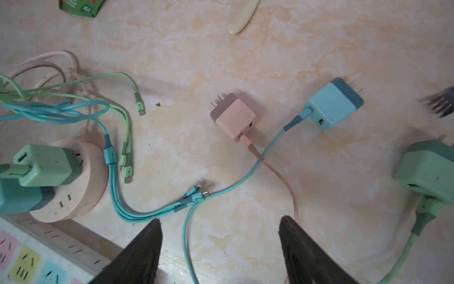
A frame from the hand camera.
In image terms, the vertical direction the teal plug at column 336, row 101 must move to reach the white power strip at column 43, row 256 is down.
direction to move the white power strip to reach the teal plug, left or right: right
